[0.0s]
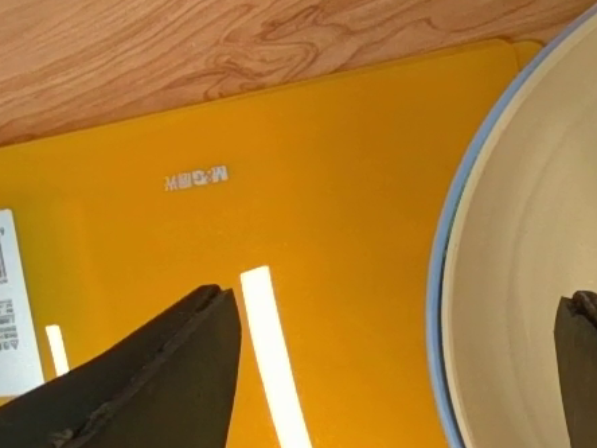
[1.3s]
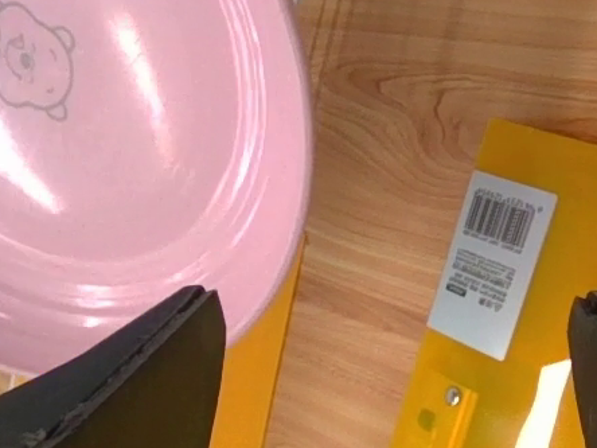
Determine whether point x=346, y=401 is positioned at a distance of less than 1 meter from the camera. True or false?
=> True
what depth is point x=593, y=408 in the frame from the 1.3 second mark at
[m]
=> Along the camera's viewing axis, point x=593, y=408 in the frame from the 1.3 second mark is 0.128 meters out.
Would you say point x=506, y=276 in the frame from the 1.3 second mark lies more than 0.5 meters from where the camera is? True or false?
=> False
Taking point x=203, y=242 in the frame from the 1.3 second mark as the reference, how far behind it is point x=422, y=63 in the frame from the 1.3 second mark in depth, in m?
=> Relative to the camera, point x=422, y=63 in the frame from the 1.3 second mark is deeper than point x=203, y=242 in the frame from the 1.3 second mark by 0.178 meters.
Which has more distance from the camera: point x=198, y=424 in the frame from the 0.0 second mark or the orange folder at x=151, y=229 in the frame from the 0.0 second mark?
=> When the orange folder at x=151, y=229 in the frame from the 0.0 second mark and point x=198, y=424 in the frame from the 0.0 second mark are compared by camera distance, the farther is the orange folder at x=151, y=229 in the frame from the 0.0 second mark.
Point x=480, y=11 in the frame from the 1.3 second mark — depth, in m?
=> The camera sees point x=480, y=11 in the frame from the 1.3 second mark at a depth of 0.397 meters.
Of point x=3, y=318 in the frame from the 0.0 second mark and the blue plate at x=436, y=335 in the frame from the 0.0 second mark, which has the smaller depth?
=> Looking at point x=3, y=318 in the frame from the 0.0 second mark and the blue plate at x=436, y=335 in the frame from the 0.0 second mark, what sits nearer the lens is the blue plate at x=436, y=335 in the frame from the 0.0 second mark.
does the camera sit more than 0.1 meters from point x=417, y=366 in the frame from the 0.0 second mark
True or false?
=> True
